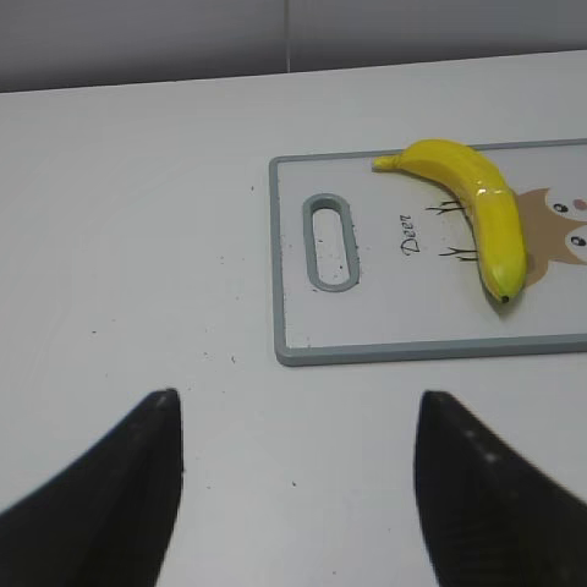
Is 'go right' good advice for getting the gripper to the banana, judging by the camera view? Answer: yes
Stitching this image onto the left end of a panorama, would the banana sit nearer the stitch line than the far edge? Answer: yes
